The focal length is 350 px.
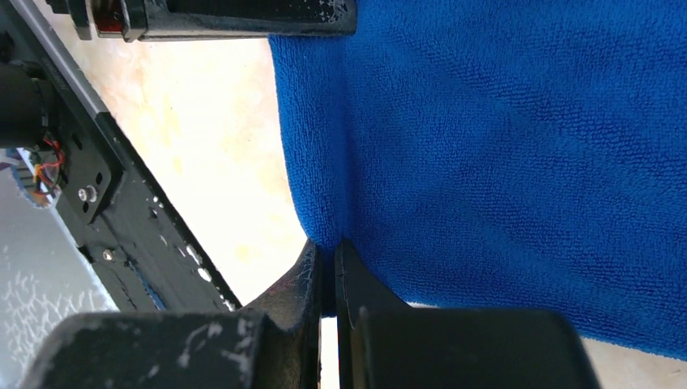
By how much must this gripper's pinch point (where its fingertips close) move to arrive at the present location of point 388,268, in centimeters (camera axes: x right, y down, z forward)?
(2.3, 1.0, -0.3)

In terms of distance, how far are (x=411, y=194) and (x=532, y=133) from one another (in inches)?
1.91

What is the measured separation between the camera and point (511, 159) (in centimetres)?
12.5

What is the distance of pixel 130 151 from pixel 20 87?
93mm

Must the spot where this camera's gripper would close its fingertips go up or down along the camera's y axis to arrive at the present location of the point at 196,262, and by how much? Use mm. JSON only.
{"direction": "down", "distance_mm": 24}

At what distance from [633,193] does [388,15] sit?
0.347 feet

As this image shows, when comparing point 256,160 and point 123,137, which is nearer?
point 256,160

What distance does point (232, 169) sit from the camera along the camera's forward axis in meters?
0.20

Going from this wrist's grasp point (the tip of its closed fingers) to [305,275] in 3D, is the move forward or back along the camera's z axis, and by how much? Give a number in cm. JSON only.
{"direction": "back", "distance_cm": 5.0}

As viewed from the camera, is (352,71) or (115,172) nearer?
(352,71)

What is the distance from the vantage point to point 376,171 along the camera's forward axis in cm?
14.8

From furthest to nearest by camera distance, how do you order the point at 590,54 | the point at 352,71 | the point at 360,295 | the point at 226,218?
the point at 226,218, the point at 352,71, the point at 590,54, the point at 360,295

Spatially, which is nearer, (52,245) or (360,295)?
(360,295)

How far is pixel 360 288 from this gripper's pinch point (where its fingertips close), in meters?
0.06

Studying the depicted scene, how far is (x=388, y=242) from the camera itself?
0.15m

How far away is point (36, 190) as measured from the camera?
1.032 feet

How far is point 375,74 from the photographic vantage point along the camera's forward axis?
14.4 cm

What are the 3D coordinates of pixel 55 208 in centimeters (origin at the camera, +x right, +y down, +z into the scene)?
(-25.8, 1.1, 31.0)

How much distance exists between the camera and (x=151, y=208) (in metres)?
0.25

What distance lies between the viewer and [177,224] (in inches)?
9.43

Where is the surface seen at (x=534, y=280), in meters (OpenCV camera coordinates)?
(0.068, 0.030, 0.124)

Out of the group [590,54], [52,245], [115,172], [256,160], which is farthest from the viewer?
[52,245]

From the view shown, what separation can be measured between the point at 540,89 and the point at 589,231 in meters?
0.05

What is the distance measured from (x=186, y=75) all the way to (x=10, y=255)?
0.34m

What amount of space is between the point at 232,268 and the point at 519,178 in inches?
6.83

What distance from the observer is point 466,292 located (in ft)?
0.44

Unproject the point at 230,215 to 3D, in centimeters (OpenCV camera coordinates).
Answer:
(-6.9, 1.2, 21.3)
